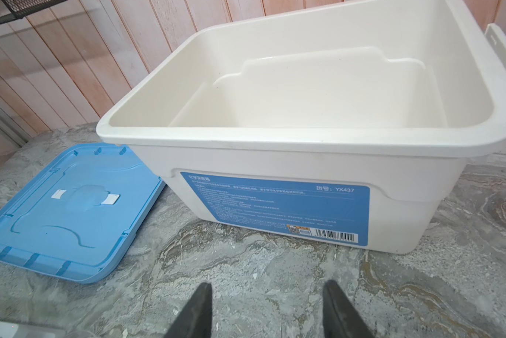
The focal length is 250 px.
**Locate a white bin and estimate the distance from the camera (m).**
(312,140), 0.153 meters

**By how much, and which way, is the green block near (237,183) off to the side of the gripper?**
I don't see any green block in this image.

